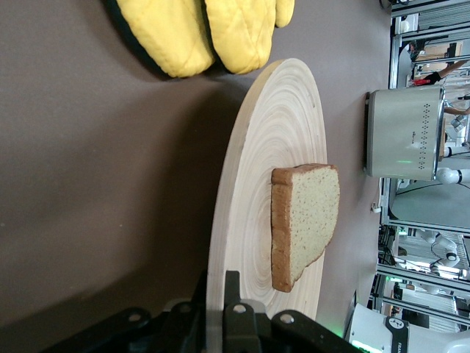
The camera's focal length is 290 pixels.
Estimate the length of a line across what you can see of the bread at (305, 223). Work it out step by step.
Actual size ≈ 10.4 cm
Opposite edges: (305, 165), (305, 267)
Apparent size = 267 − 165 = 102 px
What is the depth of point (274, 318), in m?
0.111
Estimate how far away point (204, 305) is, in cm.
12.6
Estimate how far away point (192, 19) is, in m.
0.151
